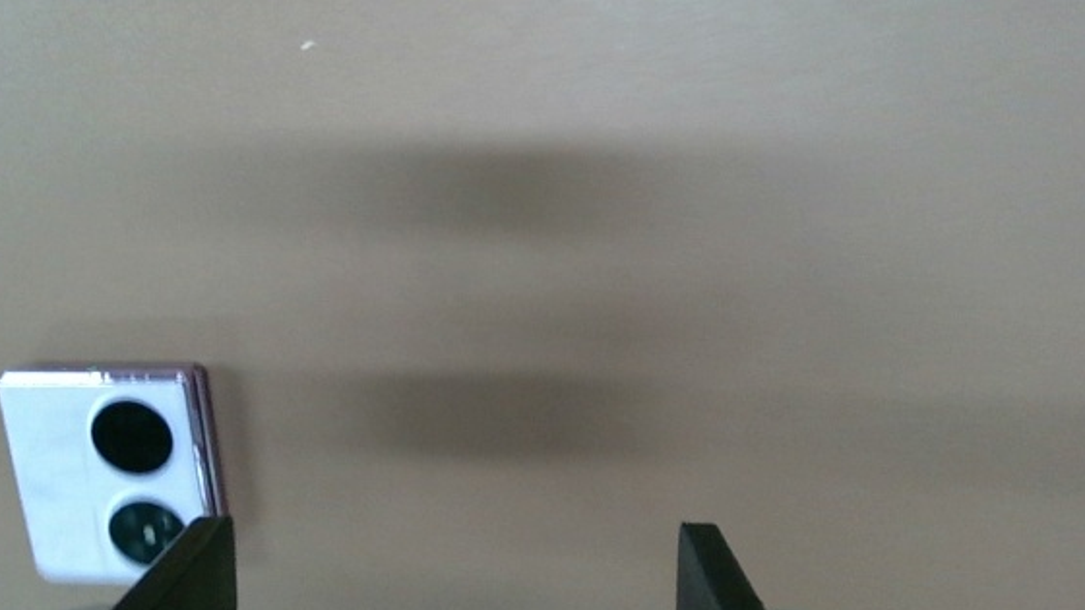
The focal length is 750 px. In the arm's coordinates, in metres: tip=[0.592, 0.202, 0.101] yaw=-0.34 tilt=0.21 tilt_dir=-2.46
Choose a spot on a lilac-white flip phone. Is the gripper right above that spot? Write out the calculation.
Lilac-white flip phone: at (111, 471)
Going straight down, the gripper lands at: (509, 351)
Gap right in the image ~ -0.147 m
Gap up in the image ~ -0.044 m
Image right, in the arm's axes = (cos(yaw), sin(yaw)) = (cos(-0.34), sin(-0.34)) = (0.943, -0.333)
Image up, in the arm's axes = (-sin(yaw), cos(yaw)) = (0.333, 0.943)
Move = gap right * image right + gap up * image up = -0.147 * (0.943, -0.333) + (-0.044) * (0.333, 0.943) = (-0.153, 0.007) m
Goal = tip + move = (0.592, 0.202) + (-0.153, 0.007) = (0.439, 0.209) m
Distance to move = sqrt((-0.153)**2 + 0.007**2) = 0.153 m
Lined up (within 0.02 m)? 0.153 >= 0.02, so no
